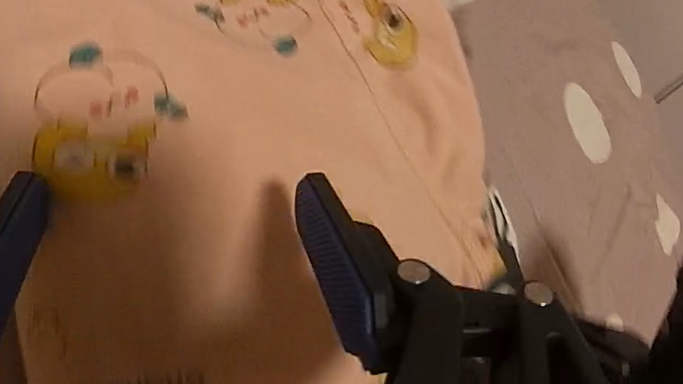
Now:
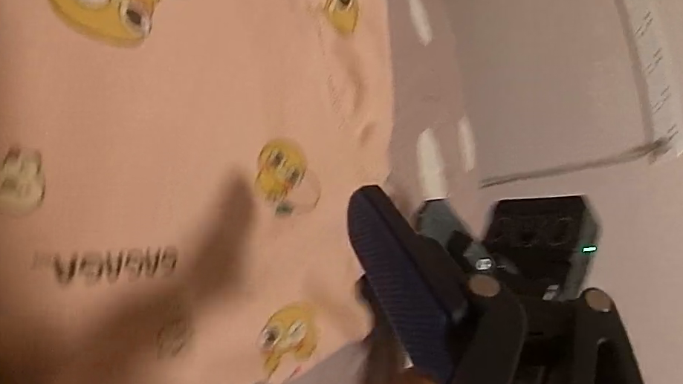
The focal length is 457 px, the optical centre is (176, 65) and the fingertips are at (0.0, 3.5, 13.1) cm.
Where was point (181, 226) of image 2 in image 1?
[205, 344]
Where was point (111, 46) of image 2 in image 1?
[107, 203]
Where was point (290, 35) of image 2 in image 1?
[330, 97]
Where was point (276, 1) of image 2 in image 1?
[305, 63]
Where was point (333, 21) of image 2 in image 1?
[381, 56]
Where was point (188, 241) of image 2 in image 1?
[217, 355]
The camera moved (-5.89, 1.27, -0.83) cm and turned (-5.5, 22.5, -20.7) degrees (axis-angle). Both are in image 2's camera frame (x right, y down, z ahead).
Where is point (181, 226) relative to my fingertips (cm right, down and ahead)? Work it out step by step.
In image 1: (205, 344)
Lens distortion: noticeable, but triangulation still works here
Without the rotation = (205, 344) rotated by (5.5, -22.5, 20.7) degrees = (-73, 270)
Disparity in x = -73 − 181 = -254 px
Pixels from centre = -73 − 176 = -249 px
Depth = (focal length × move right − pixels from centre × move ahead) / disparity = (457 × (-5.89) − (-249) × (-0.83)) / (-254) = (-2691.73 − 206.67) / (-254) = -2898.4 / (-254) = 11.4 cm
Right of the camera ≈ 0.1 cm
Down from the camera ≈ 4.2 cm
From the fingertips = (right, down, depth) − fingertips = (0.1, 4.2, 11.4) − (0.0, 3.5, 13.1) = (0.1, 0.7, -1.7) cm
Between the fingers? yes
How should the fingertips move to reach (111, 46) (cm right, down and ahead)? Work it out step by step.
In image 1: (107, 203)
Lens distortion: small
Without the rotation = (107, 203) rotated by (5.5, -22.5, 20.7) degrees = (-138, 103)
Disparity in x = -138 − 111 = -249 px
Pixels from centre = -138 − 176 = -314 px
Depth = (focal length × move right − pixels from centre × move ahead) / disparity = (457 × (-5.89) − (-314) × (-0.83)) / (-249) = (-2691.73 − 260.62) / (-249) = -2952.35 / (-249) = 11.9 cm
Right of the camera = (x − centre x) × depth / focal length = (111 − 176) × 11.9 / 457 = -1.7 cm
Down from the camera = (y − centre y) × depth / focal length = (46 − 65) × 11.9 / 457 = -0.5 cm
From the fingertips = (right, down, depth) − fingertips = (-1.7, -0.5, 11.9) − (0.0, 3.5, 13.1) = (-1.7, -4.0, -1.2) cm
Between the fingers? no
